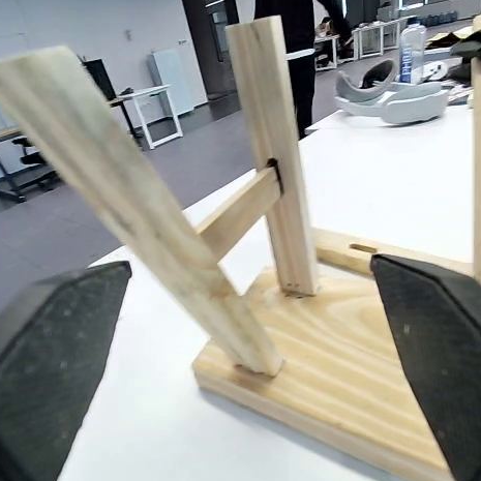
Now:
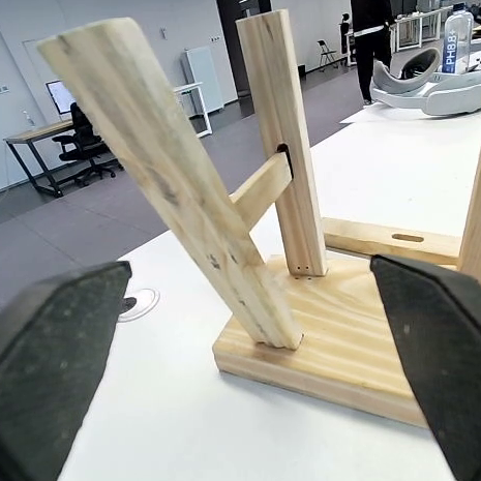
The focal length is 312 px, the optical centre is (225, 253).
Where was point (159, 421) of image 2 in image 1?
[141, 435]
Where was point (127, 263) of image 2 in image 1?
on the gripper
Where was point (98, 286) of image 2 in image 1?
on the gripper
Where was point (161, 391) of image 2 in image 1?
[142, 405]
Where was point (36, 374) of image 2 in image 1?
on the gripper
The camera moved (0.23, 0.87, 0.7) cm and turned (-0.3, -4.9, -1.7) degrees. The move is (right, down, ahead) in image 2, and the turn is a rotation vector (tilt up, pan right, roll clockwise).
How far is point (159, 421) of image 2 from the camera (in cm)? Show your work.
Same point in image 1: (141, 435)
Lens distortion: small
Corrected for the turn = (141, 435) rotated by (0.3, 4.9, 1.7) degrees = (164, 427)
Parallax in y = 427 - 421 = 6 px, too small to triangulate
Estimated depth ≈ 23.0 cm
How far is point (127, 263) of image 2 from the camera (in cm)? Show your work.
Same point in image 1: it moves with the camera, so can't triangulate
Estimated depth ≈ 9.7 cm
